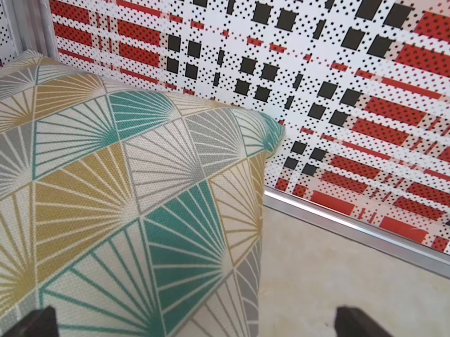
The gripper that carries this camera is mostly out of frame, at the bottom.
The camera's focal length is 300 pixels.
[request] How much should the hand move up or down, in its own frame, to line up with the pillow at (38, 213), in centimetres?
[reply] 3.8 down
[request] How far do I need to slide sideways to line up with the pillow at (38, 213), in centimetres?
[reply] 10.6 left
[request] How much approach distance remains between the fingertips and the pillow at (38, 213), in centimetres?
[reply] 10.3
